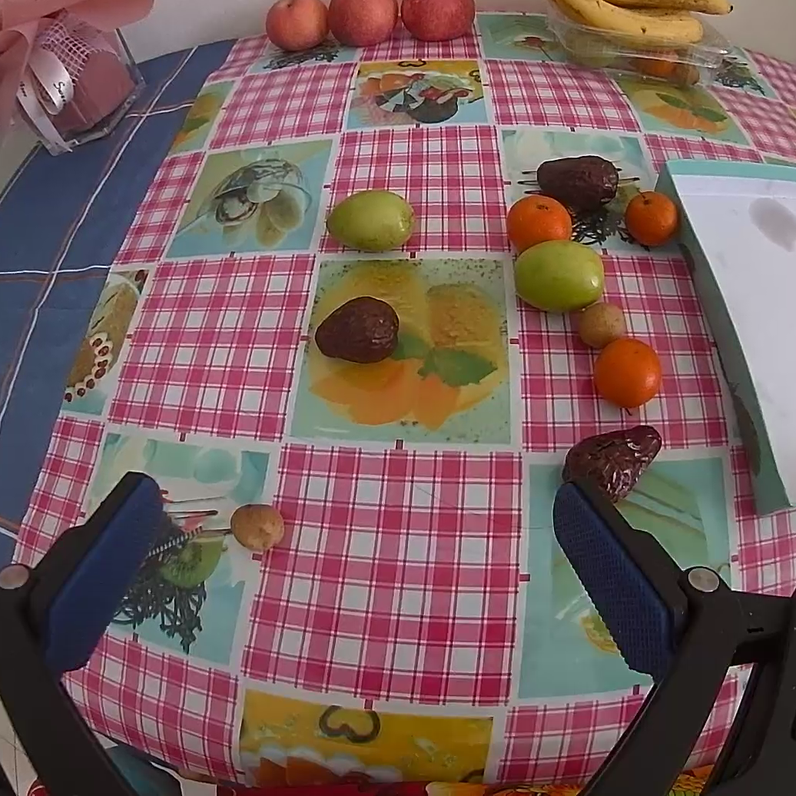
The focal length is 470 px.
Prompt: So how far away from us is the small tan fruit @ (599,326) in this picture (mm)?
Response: About 216 millimeters.

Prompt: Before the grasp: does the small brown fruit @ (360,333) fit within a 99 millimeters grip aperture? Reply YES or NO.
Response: YES.

